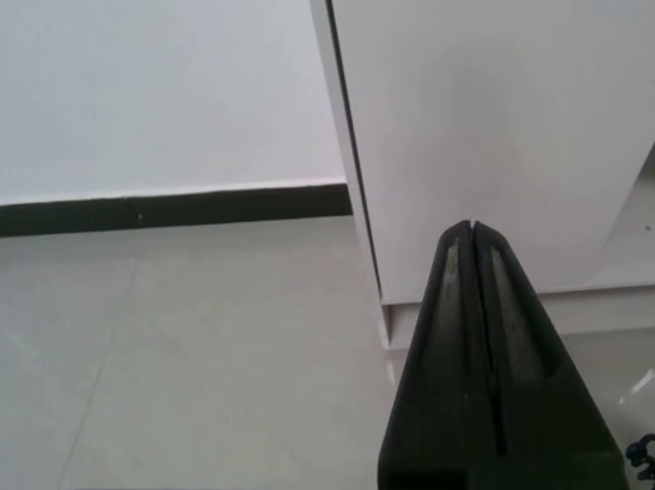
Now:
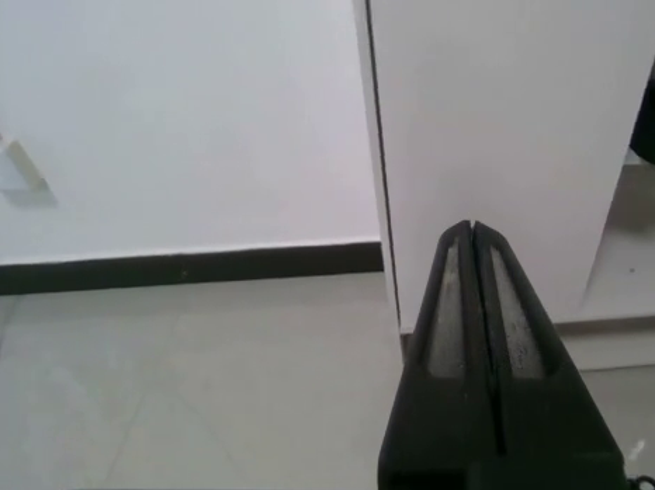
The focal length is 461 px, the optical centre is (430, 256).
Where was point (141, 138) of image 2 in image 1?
[55, 59]
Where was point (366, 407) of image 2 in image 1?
[346, 374]
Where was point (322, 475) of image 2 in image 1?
[299, 449]
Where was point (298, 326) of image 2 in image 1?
[271, 280]
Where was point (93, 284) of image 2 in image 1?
[35, 230]
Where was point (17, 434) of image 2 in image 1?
out of view
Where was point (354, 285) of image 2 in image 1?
[333, 233]
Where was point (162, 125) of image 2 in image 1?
[79, 43]
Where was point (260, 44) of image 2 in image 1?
out of view
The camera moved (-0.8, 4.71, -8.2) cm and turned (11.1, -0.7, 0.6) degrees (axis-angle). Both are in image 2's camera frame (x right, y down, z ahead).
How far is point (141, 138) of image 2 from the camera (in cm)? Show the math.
Match in image 1: (55, 59)
Lens distortion: small
With the camera's turn undone = (55, 59) rotated by (-11.1, 0.7, -0.6) degrees = (84, 163)
Disparity in x = 84 - 141 = -57 px
Pixels from centre = 84 - 430 = -346 px
Depth = (focal length × move right - pixels from centre × move ahead) / disparity = (461 × (-0.8) - (-346) × (-8.2)) / (-57) = (-368.8 - 2837.2) / (-57) = -3206 / (-57) = 56.2 cm
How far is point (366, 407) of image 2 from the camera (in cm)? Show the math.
Match in image 1: (346, 374)
Lens distortion: small
With the camera's turn undone = (346, 374) rotated by (-11.1, 0.7, -0.6) degrees = (348, 476)
Disparity in y = 476 - 407 = 69 px
Pixels from centre = 476 - 256 = 220 px
Depth = (focal length × move down - pixels from centre × move ahead) / disparity = (461 × 4.71 - 220 × (-8.2)) / 69 = (2171.31 - (-1804)) / 69 = 3975.31 / 69 = 57.6 cm
